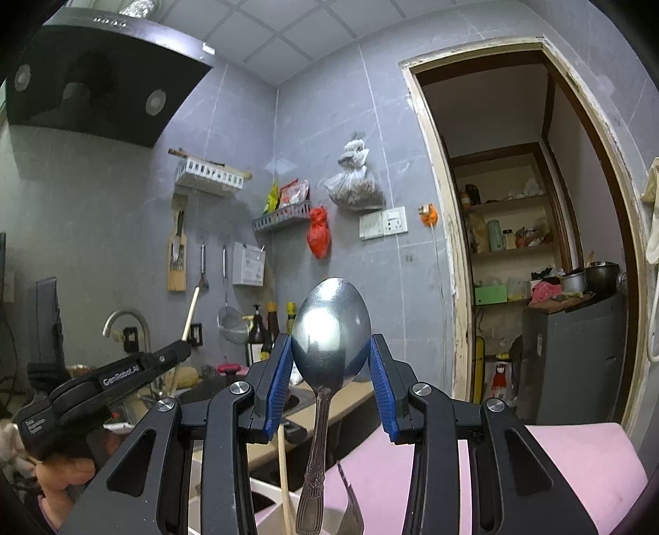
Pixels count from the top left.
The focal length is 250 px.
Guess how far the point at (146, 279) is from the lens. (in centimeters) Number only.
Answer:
67.3
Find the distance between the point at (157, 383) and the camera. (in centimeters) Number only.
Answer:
53.4
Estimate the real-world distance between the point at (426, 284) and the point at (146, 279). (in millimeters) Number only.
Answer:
898
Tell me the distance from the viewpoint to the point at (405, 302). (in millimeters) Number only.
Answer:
774
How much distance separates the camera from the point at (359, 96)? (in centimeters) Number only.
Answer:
91.1
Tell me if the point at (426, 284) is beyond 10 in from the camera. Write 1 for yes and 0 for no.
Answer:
1
